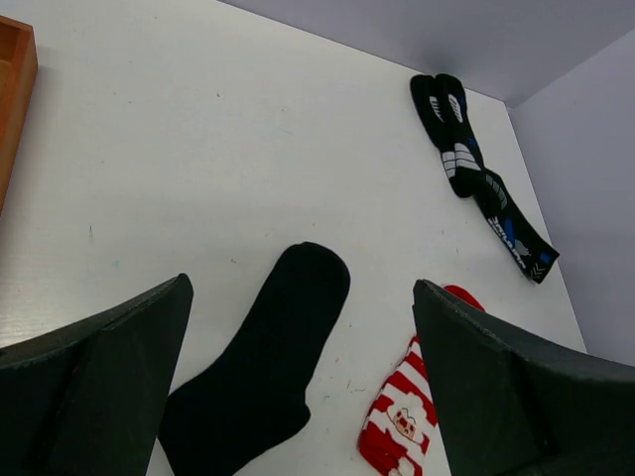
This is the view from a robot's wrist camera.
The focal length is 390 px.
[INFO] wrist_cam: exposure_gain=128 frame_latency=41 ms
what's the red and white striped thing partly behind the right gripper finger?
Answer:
A sock
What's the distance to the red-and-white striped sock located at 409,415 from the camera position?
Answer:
42.0 centimeters from the camera.
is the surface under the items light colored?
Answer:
Yes, the surface is white or off-white.
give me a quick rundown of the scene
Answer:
Several socks are spread out on a light tabletop, including a plain black one, a red-and-white striped one and a dark pair with white markings. Two dark gripper fingers come in from the bottom corners. There's a brown edge of something at the upper left and a pale grey surface beyond the table.
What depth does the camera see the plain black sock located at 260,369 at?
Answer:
35.7 centimeters from the camera.
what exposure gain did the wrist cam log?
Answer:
128
